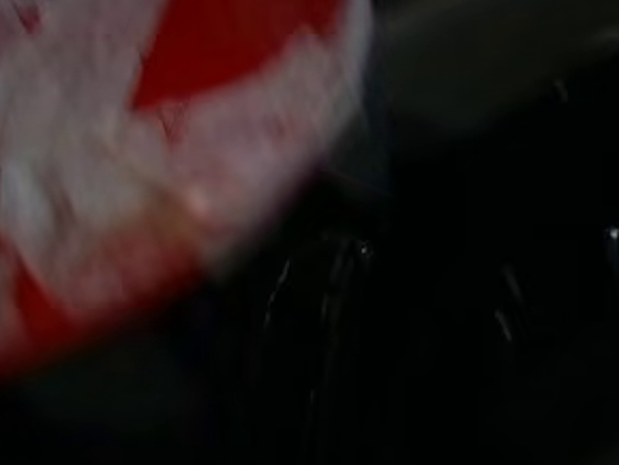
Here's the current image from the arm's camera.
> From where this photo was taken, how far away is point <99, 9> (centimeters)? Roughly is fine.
24 centimeters.
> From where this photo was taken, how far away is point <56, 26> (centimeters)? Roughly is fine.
24 centimeters.
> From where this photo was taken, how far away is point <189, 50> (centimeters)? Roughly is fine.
23 centimeters.
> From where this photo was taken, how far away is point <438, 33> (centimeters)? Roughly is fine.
62 centimeters.
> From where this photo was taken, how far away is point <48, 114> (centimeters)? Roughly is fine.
23 centimeters.
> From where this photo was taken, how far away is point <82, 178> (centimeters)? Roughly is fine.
22 centimeters.
